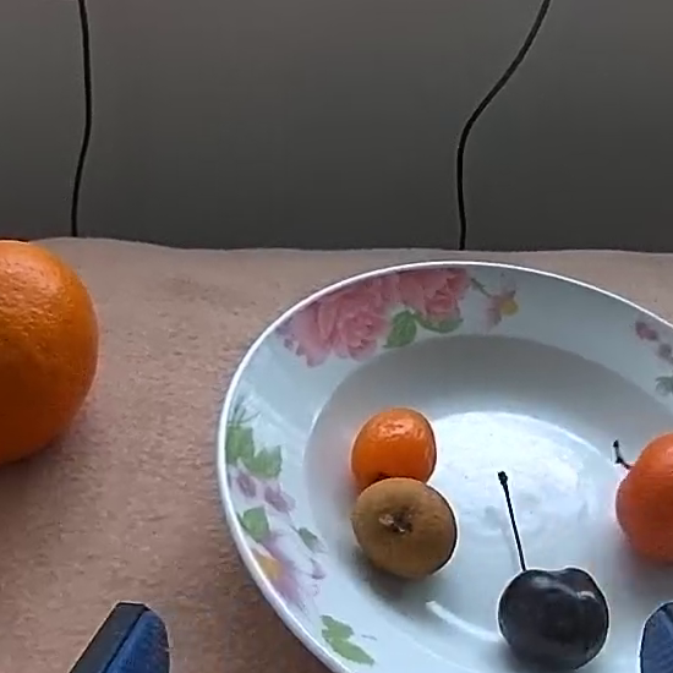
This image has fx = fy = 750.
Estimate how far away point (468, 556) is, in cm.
20.7
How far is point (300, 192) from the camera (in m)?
0.44
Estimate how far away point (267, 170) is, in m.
0.42
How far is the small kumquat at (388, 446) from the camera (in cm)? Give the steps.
Real span ~ 2.4 cm
Opposite edges: (350, 451), (436, 442)
Apparent span = sqrt((436 - 350)**2 + (451 - 442)**2) = 86 px
Depth = focal length * real span / apparent span = 750 * 2.4 / 86 = 20.9 cm
